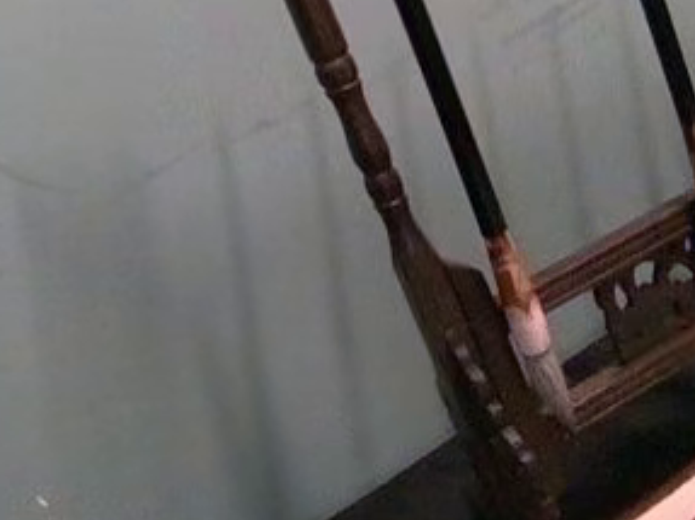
Please identify which of the surface at column 85, row 30 and the surface at column 374, row 453 is nearest the camera.
Answer:
The surface at column 85, row 30.
I want to know how far the surface at column 182, row 197 is from the surface at column 374, row 453.
Answer:
5.4 inches.
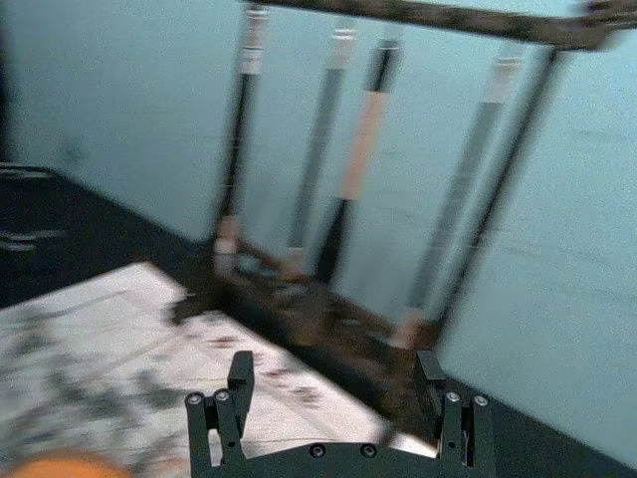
Please identify which of the surface at column 213, row 272 and the surface at column 22, row 242 is nearest the camera.
Answer:
The surface at column 22, row 242.
I want to know how far the surface at column 213, row 272 is from the surface at column 310, row 282.
Answer:
5.8 inches.
